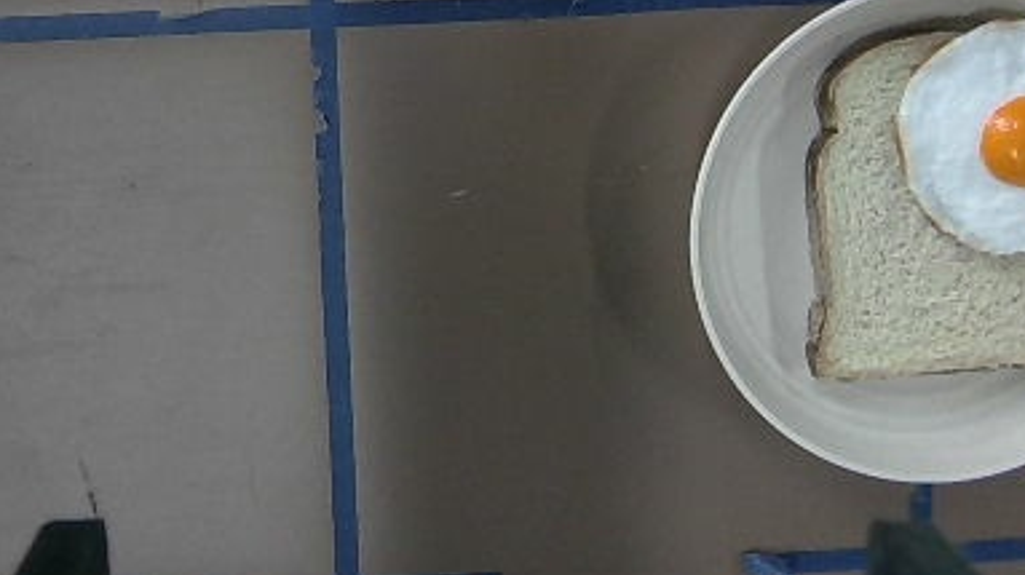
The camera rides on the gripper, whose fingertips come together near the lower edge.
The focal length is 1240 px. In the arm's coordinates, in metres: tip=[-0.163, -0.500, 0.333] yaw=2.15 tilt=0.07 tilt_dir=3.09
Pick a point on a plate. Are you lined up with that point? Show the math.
Plate: at (943, 423)
Going straight down, the gripper lands at: (386, 202)
Gap right in the picture: about 0.223 m
Gap up in the picture: about -0.096 m
Picture right, in the arm's axes = (cos(yaw), sin(yaw)) = (cos(2.15), sin(2.15)) = (-0.547, 0.837)
Picture up, in the arm's axes = (-sin(yaw), cos(yaw)) = (-0.837, -0.547)
Move = gap right * picture right + gap up * picture up = 0.223 * (-0.547, 0.837) + (-0.096) * (-0.837, -0.547) = (-0.042, 0.239) m
Goal = tip + move = (-0.163, -0.500) + (-0.042, 0.239) = (-0.205, -0.261) m
Length of the move = sqrt((-0.042)^2 + 0.239^2) = 0.243 m
Lined up (within 0.02 m)? 0.243 >= 0.02, so no
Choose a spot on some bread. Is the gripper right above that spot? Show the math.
Bread: at (913, 300)
Going straight down, the gripper lands at: (386, 202)
Gap right in the picture: about 0.205 m
Gap up in the picture: about -0.042 m
Picture right, in the arm's axes = (cos(yaw), sin(yaw)) = (cos(2.15), sin(2.15)) = (-0.547, 0.837)
Picture up, in the arm's axes = (-sin(yaw), cos(yaw)) = (-0.837, -0.547)
Move = gap right * picture right + gap up * picture up = 0.205 * (-0.547, 0.837) + (-0.042) * (-0.837, -0.547) = (-0.077, 0.195) m
Goal = tip + move = (-0.163, -0.500) + (-0.077, 0.195) = (-0.240, -0.305) m
Length of the move = sqrt((-0.077)^2 + 0.195^2) = 0.210 m
Lined up (within 0.02 m)? 0.210 >= 0.02, so no
